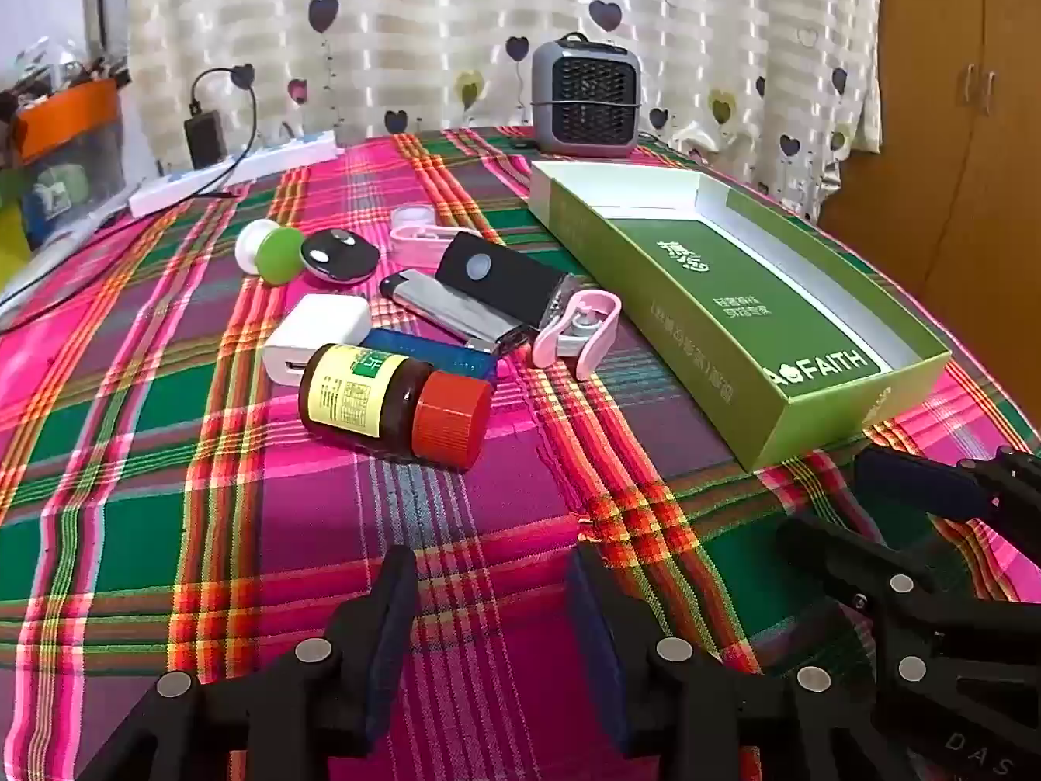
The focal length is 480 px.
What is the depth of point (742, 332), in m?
0.207
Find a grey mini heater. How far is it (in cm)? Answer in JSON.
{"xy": [587, 85], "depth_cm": 38.3}
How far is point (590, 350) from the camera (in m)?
0.174
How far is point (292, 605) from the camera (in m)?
0.119
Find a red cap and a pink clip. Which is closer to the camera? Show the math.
Red cap: at (452, 407), depth ≈ 13.4 cm
Pink clip: at (591, 316), depth ≈ 19.6 cm
Comparison: 13.4 < 19.6
Closer: red cap
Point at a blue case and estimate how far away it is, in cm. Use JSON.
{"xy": [383, 337], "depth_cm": 17.8}
